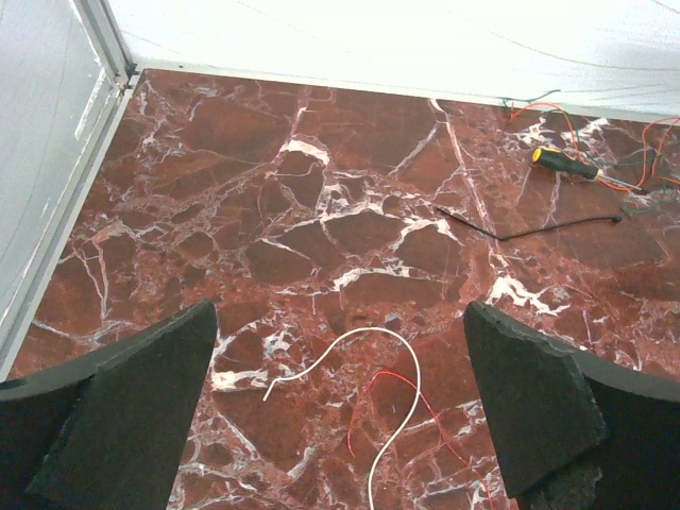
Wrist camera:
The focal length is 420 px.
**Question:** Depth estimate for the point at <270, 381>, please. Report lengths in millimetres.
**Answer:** The point at <270, 381> sits about 382 mm away.

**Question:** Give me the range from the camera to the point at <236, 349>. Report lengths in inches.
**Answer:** Roughly 15 in from the viewpoint.

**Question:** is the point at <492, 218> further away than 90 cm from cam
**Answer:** no

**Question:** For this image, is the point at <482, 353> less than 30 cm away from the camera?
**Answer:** yes

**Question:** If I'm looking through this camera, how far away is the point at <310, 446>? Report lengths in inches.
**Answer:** About 14 in.

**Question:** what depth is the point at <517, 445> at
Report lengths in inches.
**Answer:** It's 4 in away.

